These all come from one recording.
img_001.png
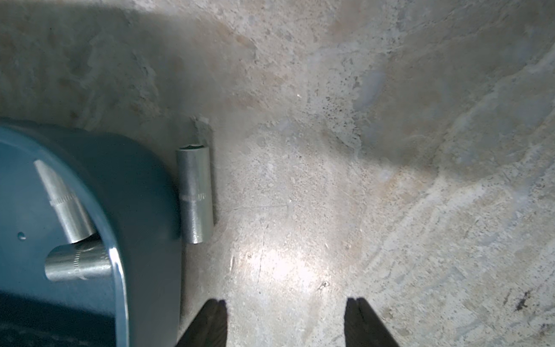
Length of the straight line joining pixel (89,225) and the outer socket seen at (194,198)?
Approx. 7.1 centimeters.
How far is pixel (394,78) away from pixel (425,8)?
Approx. 3.0 centimeters.
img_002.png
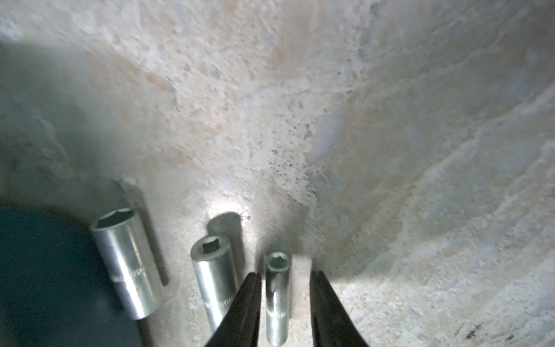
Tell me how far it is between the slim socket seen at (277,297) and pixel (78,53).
Approx. 11.7 centimeters.
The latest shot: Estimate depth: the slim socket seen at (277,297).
Approx. 8.7 centimeters.
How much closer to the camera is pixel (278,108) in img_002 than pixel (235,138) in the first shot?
7.7 centimeters.
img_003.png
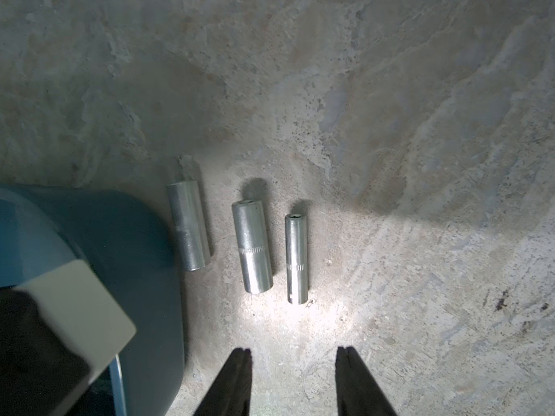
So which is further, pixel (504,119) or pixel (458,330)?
Pixel (458,330).
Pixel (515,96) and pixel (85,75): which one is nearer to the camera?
Pixel (515,96).
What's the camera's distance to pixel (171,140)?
Approx. 15.5 centimeters.
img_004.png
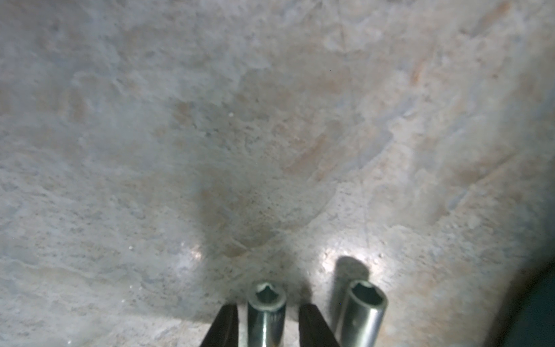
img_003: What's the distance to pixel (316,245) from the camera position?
Approx. 15.0 centimeters.
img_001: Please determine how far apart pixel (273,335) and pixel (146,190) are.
Approx. 10.9 centimeters.
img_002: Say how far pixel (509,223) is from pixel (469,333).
Approx. 6.4 centimeters.
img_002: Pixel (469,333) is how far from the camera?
Approx. 10.3 centimeters.
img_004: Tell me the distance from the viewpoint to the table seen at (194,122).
Approx. 7.3 centimeters.
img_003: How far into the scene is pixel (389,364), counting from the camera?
Approx. 15.4 centimeters.
